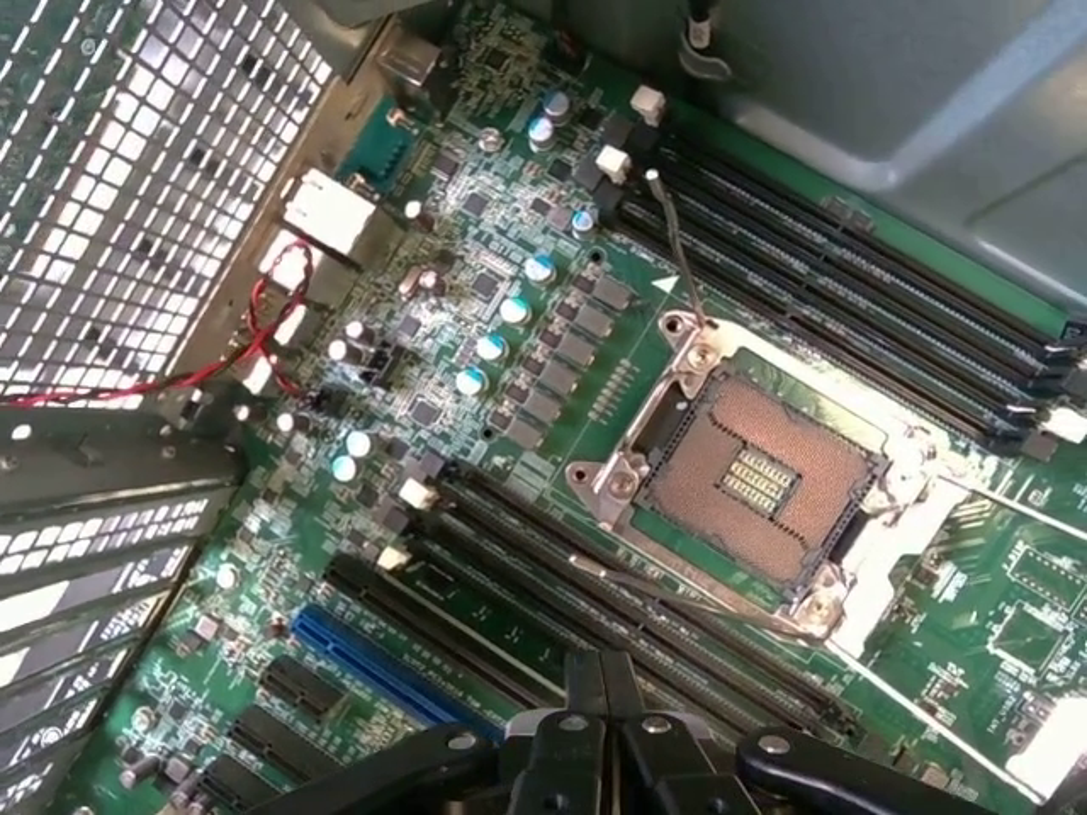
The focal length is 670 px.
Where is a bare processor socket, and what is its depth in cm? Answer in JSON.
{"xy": [754, 483], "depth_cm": 20.7}
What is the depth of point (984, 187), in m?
0.170
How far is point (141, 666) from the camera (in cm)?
23.0
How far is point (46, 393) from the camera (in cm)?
15.7
